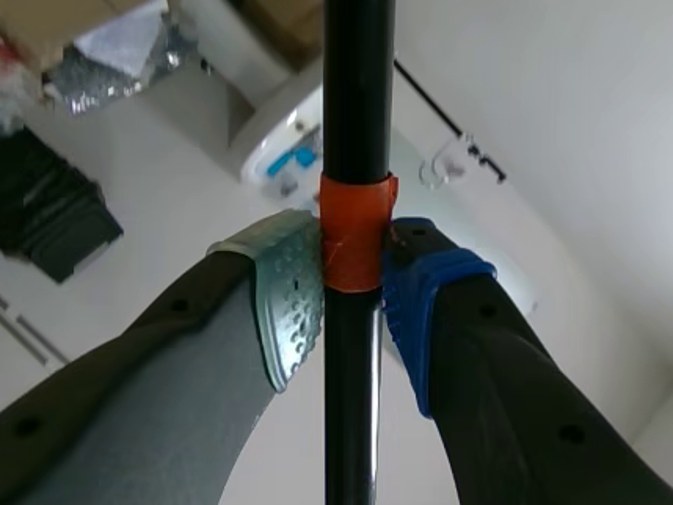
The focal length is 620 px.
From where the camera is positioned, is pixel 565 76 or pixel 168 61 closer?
pixel 565 76

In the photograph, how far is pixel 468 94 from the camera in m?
2.169

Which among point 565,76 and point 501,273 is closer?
point 565,76

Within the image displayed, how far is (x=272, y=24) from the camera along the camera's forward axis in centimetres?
213.6

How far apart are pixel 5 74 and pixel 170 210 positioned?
0.669 meters

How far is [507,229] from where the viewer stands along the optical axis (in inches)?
94.29

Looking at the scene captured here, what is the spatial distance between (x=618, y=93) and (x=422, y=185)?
908mm

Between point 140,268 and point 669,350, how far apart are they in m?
2.026

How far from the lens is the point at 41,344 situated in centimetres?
184.7

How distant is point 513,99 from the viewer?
1.973 meters

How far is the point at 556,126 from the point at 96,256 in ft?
4.996

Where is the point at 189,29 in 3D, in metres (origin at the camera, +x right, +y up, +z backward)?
(-0.459, 0.702, -1.949)

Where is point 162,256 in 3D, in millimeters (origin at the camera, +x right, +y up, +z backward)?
(-570, -10, -2117)

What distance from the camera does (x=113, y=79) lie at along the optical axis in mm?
1842

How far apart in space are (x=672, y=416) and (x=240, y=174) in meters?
1.890

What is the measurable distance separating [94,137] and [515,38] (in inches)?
54.50

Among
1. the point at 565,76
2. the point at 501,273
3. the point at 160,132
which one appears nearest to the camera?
the point at 565,76

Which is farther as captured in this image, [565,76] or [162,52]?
[162,52]

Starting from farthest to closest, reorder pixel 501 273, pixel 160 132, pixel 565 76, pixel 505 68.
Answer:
pixel 501 273 → pixel 160 132 → pixel 505 68 → pixel 565 76

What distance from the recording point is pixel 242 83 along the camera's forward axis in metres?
2.040

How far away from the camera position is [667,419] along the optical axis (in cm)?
233.4

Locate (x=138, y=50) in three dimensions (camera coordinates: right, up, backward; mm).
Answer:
(-570, 587, -1824)

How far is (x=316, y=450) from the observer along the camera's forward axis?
2208 mm
